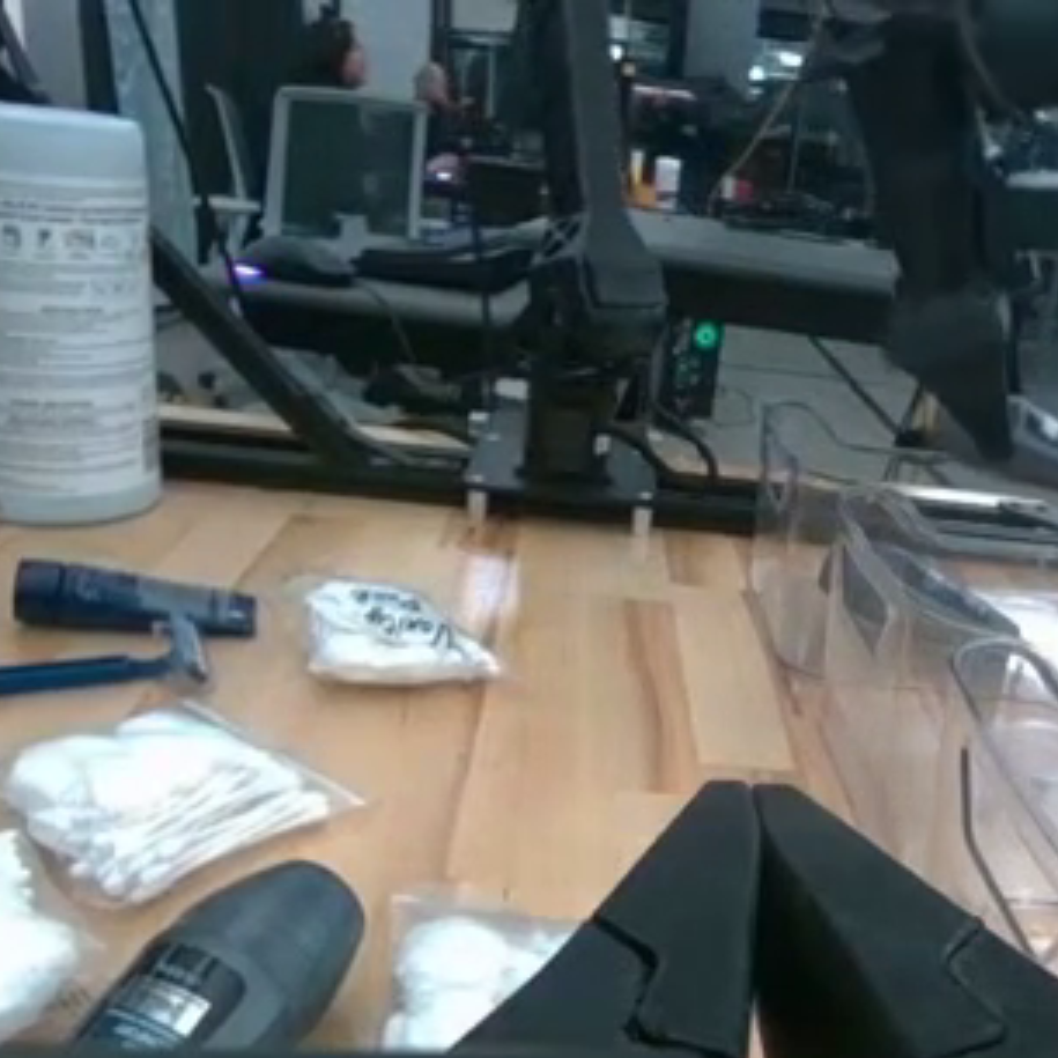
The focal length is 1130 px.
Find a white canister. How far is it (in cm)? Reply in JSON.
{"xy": [39, 206], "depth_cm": 55.4}
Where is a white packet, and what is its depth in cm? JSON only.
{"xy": [140, 799], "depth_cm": 36.2}
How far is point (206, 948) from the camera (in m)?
0.273
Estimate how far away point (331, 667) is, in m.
0.471
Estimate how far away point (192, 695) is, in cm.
46.8
